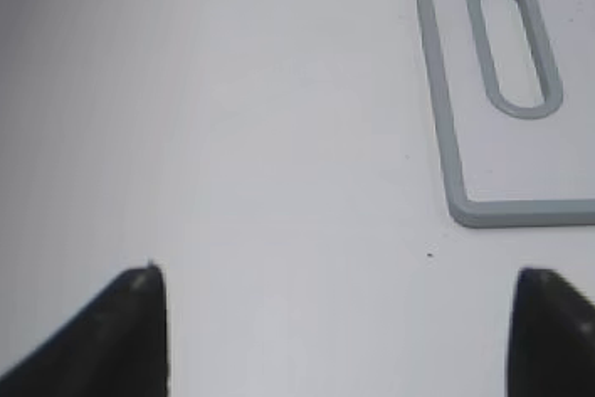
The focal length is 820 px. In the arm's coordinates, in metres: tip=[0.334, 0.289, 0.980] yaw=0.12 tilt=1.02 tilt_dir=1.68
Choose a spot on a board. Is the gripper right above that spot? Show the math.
Board: at (452, 137)
Spot straight below the gripper: below the picture
Offset right in the picture ≈ 0.065 m
Offset up in the picture ≈ 0.200 m
Picture right, in the arm's axes = (cos(yaw), sin(yaw)) = (cos(0.12), sin(0.12)) = (0.993, 0.120)
Picture up, in the arm's axes = (-sin(yaw), cos(yaw)) = (-0.120, 0.993)
Move = offset right × picture right + offset up × picture up = 0.065 × (0.993, 0.120) + 0.200 × (-0.120, 0.993) = (0.041, 0.206) m
Target = tip + move = (0.334, 0.289) + (0.041, 0.206) = (0.375, 0.495) m
Length of the move = √(0.041² + 0.206²) = 0.210 m
Lined up (within 0.02 m)? 0.210 ≥ 0.02, so no
